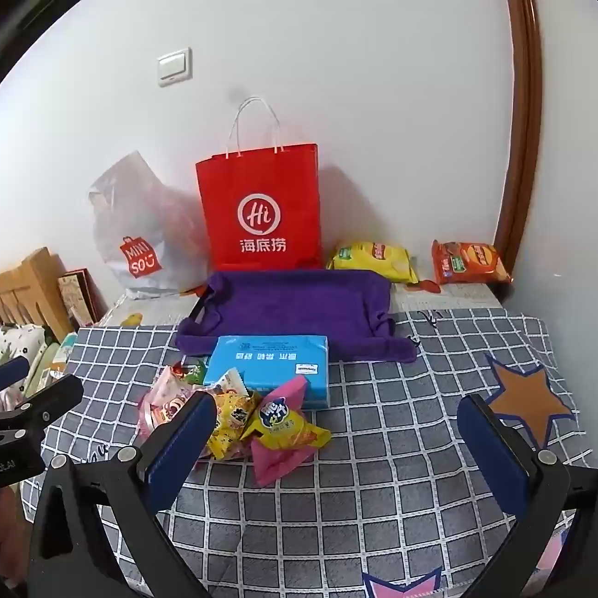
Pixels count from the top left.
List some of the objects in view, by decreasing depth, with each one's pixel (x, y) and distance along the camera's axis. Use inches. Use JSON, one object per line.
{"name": "orange snack bag", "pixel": [453, 261], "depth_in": 23.3}
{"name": "yellow snack bag", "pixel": [393, 263], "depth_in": 23.0}
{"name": "purple towel", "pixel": [350, 307], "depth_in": 20.1}
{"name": "red paper bag", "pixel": [141, 258], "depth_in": 19.2}
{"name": "red paper bag", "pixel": [261, 206], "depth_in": 19.1}
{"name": "white plastic bag", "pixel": [152, 237], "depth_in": 17.9}
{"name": "blue tissue box", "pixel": [264, 363], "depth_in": 13.3}
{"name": "pink snack bag", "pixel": [169, 392], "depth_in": 11.3}
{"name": "pink snack bag", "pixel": [282, 439], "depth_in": 10.4}
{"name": "yellow snack bag", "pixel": [278, 427], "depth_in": 10.4}
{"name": "yellow snack bag", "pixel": [234, 410], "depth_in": 10.1}

